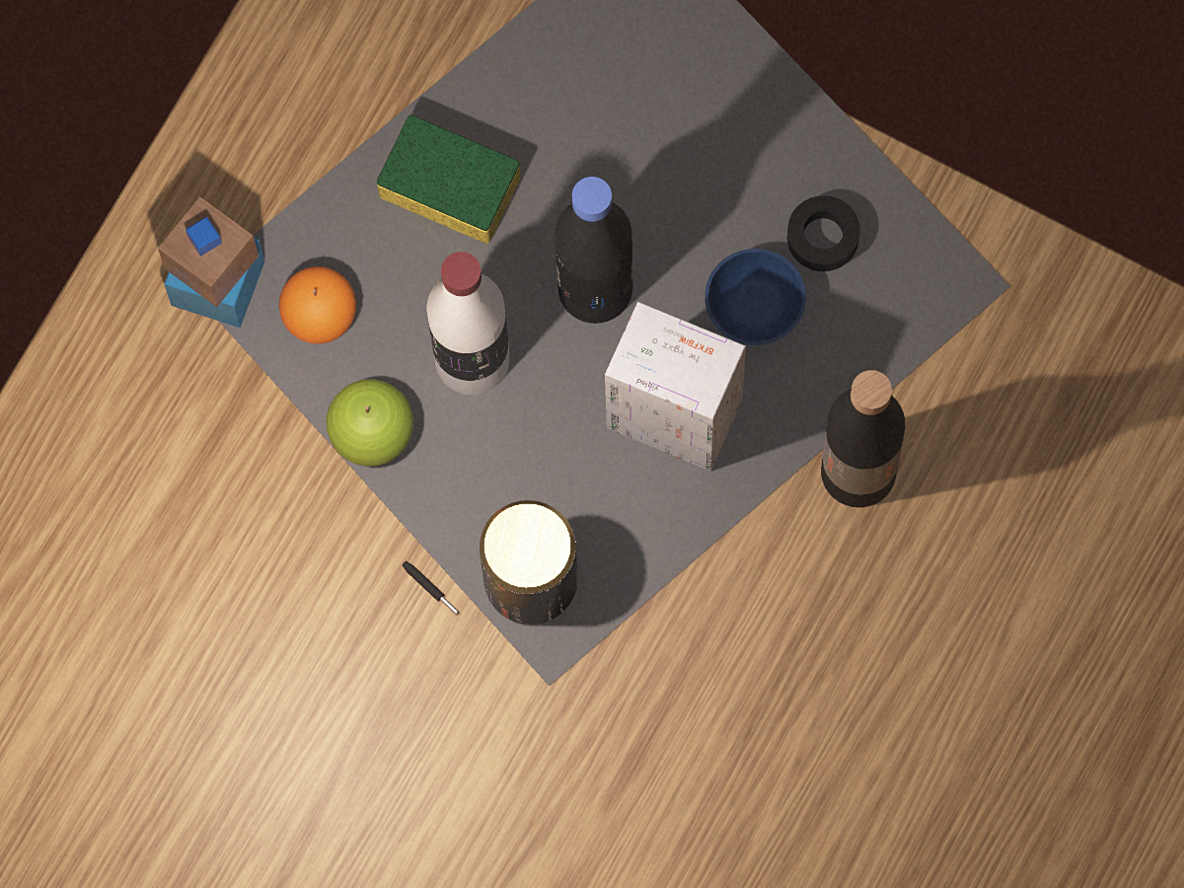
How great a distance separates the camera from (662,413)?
11.875 ft

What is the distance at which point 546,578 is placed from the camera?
3.584 metres

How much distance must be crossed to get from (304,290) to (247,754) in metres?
0.369

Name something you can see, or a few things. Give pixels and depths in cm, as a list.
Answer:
- plug (427, 585): 369.0 cm

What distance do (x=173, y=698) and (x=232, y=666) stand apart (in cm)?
5.2

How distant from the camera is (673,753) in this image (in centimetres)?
366.0

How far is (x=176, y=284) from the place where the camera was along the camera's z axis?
145.86 inches

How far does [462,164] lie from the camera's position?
3.750m

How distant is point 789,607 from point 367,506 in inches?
13.53

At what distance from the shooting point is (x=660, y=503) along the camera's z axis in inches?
146.17

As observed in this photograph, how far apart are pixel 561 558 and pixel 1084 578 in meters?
0.425

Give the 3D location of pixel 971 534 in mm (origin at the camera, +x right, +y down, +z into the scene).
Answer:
(300, 71, 3704)

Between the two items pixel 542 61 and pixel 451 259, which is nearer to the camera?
pixel 451 259

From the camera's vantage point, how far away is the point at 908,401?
3.734 metres

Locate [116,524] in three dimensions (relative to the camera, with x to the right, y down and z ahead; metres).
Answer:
(-0.376, 0.064, 3.715)

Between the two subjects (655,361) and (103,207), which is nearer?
(655,361)

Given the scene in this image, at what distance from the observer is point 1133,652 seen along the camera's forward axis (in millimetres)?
3677

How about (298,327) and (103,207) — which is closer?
(298,327)
